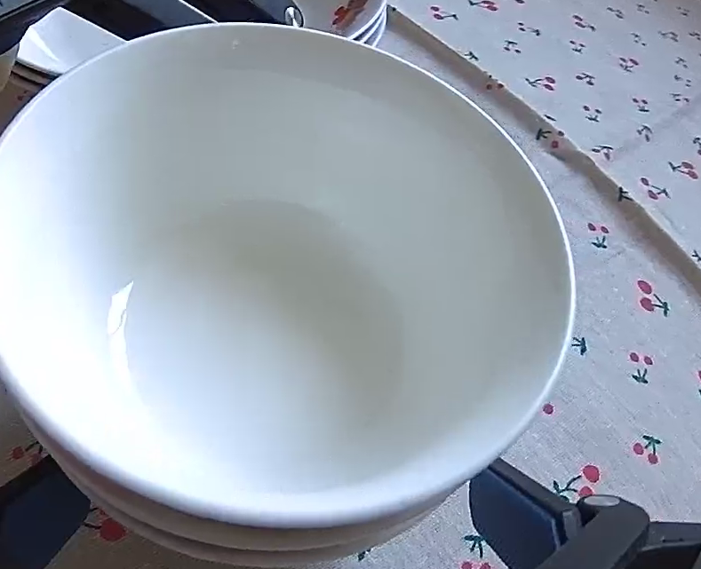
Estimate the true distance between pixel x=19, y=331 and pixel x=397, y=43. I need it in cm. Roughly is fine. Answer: 27
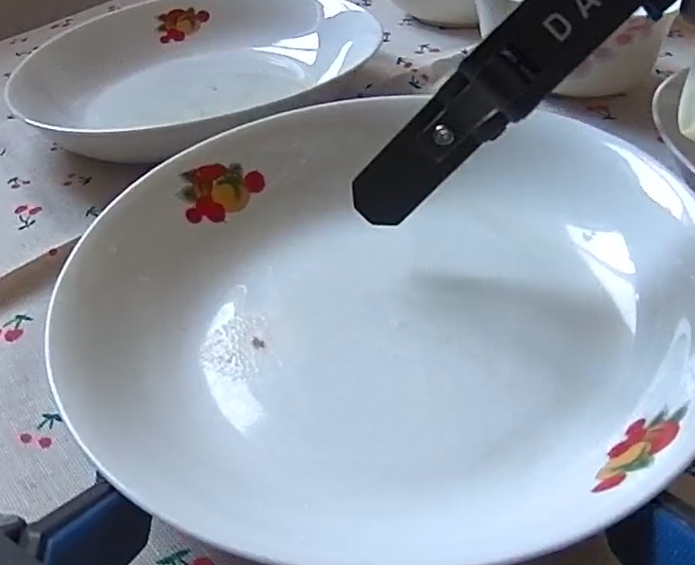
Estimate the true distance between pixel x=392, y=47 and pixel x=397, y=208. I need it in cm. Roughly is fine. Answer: 24
